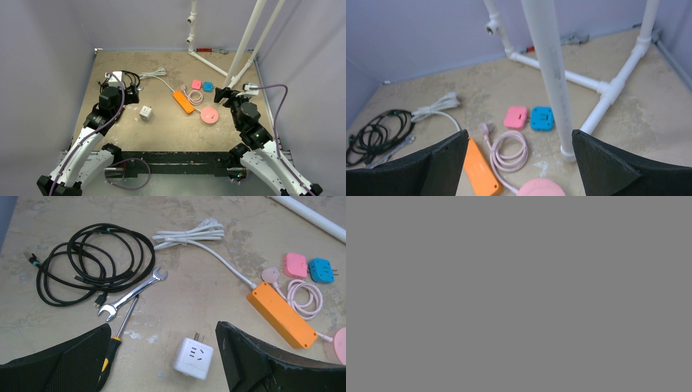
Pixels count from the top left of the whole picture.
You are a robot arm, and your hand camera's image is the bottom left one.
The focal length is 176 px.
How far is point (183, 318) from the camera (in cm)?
37.5
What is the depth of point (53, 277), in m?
0.351
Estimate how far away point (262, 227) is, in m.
0.493
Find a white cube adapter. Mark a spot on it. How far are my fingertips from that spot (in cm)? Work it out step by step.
Where the fingertips would meet: pixel (166, 324), depth: about 14.8 cm
White cube adapter: pixel (192, 358), depth: about 29.4 cm
Forward = object depth - fingertip depth = 29.4 - 14.8 = 14.6 cm
Right of the fingertips: about 3.7 cm
Down from the fingertips: about 8.2 cm
Distance = sqrt(forward^2 + right^2 + down^2) = sqrt(14.6^2 + 3.7^2 + 8.2^2) = 17.1 cm
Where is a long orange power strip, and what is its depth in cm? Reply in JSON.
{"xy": [281, 314], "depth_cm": 37.2}
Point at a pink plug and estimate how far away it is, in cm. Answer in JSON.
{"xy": [270, 274], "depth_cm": 43.1}
